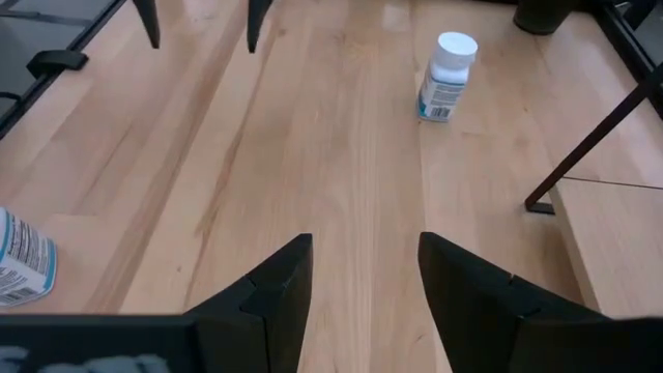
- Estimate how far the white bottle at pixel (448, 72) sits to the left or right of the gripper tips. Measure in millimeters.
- 102 mm right, roughly.
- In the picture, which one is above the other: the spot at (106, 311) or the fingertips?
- In the picture, the fingertips are above the spot at (106, 311).
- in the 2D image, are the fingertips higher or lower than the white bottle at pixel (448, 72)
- In the 2D image, the fingertips appear lower than the white bottle at pixel (448, 72).
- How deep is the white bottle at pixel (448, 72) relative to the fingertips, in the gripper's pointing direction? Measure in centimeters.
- Around 25.4 cm to go.
